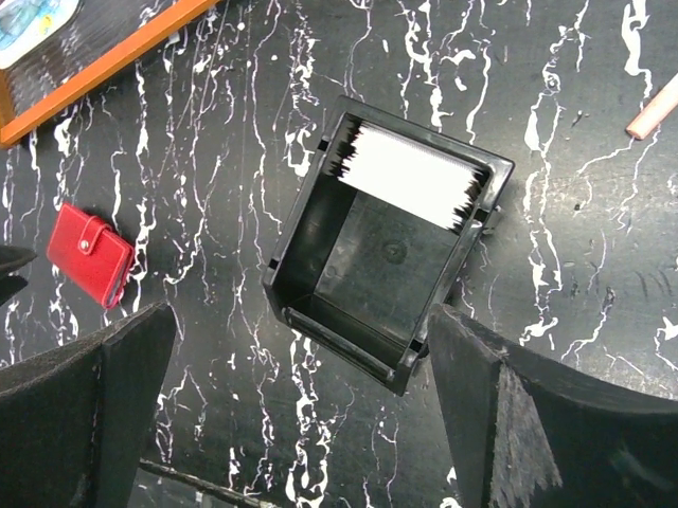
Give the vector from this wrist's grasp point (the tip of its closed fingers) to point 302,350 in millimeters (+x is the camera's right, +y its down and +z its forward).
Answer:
(-19, 67, 259)

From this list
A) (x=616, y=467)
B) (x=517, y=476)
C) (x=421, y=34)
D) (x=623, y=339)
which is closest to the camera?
(x=616, y=467)

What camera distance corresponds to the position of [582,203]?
32.0 cm

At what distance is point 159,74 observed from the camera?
45.7 cm

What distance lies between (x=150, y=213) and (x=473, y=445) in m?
0.44

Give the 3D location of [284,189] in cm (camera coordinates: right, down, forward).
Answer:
(-4.9, -5.7, 40.8)

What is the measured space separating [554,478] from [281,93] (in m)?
0.39

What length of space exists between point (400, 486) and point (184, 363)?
238 mm

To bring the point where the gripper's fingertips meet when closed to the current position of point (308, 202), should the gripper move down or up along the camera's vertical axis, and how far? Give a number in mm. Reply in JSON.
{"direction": "up", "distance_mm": 54}

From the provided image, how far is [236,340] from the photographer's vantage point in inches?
17.12

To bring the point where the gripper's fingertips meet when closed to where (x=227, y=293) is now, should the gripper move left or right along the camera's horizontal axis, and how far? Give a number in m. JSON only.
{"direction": "left", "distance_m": 0.094}

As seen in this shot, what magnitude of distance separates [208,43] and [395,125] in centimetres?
24.5

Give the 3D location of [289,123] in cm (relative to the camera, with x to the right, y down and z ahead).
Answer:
(-4.4, -11.5, 40.3)

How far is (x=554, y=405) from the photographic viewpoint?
7.0cm

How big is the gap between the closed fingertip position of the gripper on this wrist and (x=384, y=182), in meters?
0.18

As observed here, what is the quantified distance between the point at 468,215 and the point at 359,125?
96 mm

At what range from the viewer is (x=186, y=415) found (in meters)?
0.46

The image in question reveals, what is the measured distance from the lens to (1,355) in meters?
0.58

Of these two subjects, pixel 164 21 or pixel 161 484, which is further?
pixel 161 484

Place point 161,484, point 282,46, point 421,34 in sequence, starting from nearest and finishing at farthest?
point 421,34
point 282,46
point 161,484

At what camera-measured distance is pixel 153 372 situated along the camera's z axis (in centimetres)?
12.7

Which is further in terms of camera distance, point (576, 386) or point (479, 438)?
point (479, 438)

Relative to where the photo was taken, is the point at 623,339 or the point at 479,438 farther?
the point at 623,339

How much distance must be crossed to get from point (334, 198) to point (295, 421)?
0.21 m

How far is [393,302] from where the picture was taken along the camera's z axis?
37.3 centimetres

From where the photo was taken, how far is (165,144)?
458 millimetres

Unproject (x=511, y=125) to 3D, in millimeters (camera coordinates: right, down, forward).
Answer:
(123, -93, 335)
